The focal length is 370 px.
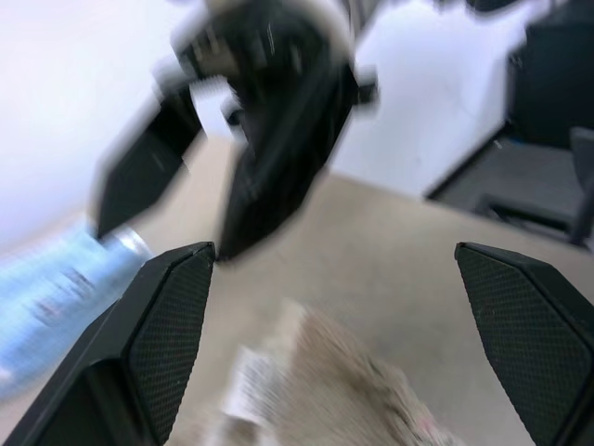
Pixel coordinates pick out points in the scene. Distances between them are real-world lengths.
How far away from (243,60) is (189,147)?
56mm

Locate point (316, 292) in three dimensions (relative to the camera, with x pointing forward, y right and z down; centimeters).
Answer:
(25.5, 1.3, 4.7)

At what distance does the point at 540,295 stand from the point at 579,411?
2.0 centimetres

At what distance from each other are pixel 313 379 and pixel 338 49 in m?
0.168

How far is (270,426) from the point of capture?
192 millimetres

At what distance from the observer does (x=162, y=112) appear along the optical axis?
0.158 metres

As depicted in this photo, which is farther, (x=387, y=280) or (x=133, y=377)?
(x=387, y=280)

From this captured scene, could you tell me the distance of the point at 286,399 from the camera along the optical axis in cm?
20.1

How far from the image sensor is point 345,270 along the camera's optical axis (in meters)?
0.262

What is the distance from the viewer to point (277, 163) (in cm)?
10.0

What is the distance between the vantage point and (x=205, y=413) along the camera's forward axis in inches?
8.22

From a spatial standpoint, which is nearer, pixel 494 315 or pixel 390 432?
pixel 494 315

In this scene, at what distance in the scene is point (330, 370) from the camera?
0.207 m

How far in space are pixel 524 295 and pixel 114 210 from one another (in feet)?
0.455

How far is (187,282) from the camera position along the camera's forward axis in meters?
0.082

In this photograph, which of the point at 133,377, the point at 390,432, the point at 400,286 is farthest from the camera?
the point at 400,286

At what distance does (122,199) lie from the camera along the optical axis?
146 mm

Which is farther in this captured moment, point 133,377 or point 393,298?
point 393,298

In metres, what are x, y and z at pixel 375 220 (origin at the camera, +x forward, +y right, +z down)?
(0.290, 0.061, -0.003)

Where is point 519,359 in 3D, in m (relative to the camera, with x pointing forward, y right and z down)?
(0.075, 0.046, 0.028)

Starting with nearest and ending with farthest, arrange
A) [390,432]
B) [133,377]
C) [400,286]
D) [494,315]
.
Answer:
1. [133,377]
2. [494,315]
3. [390,432]
4. [400,286]

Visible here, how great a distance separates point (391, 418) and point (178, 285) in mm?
150
